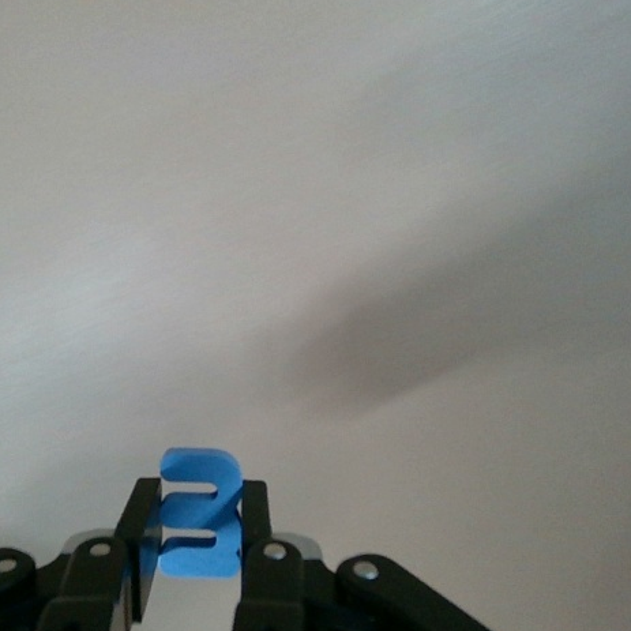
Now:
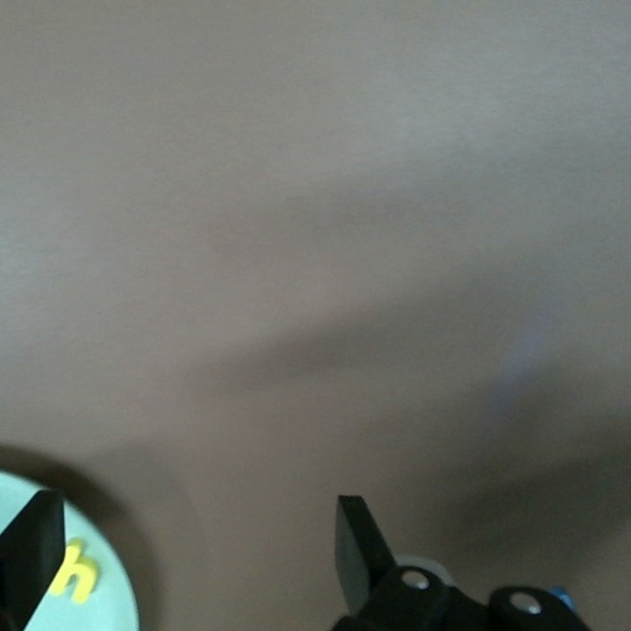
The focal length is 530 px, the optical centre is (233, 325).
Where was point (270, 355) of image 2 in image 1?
[133, 426]
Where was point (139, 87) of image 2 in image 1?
out of view
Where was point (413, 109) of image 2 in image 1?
[192, 78]
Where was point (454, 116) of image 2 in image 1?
[249, 64]
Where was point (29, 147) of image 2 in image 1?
out of view
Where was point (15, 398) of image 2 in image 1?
out of view
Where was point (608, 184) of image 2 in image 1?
[518, 70]
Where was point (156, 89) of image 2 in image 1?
out of view
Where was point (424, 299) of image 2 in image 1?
[294, 313]
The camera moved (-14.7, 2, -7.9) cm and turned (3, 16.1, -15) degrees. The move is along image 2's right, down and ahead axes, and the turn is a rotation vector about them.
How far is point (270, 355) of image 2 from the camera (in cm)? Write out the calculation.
In image 1: (133, 426)
Lens distortion: small
Without the rotation = (133, 426) rotated by (-3, -16.1, 15) degrees = (-66, 414)
Disparity in x = -66 - 270 = -336 px
Pixels from centre = -66 - 233 = -299 px
Depth = (focal length * move right - pixels from centre * move ahead) / disparity = (530 * (-14.7) - (-299) * (-7.9)) / (-336) = (-7791 - 2362.1) / (-336) = -10153.1 / (-336) = 30.2 cm
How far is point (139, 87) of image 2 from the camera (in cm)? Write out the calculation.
In image 1: out of view, so can't triangulate
Depth ≈ 27.5 cm
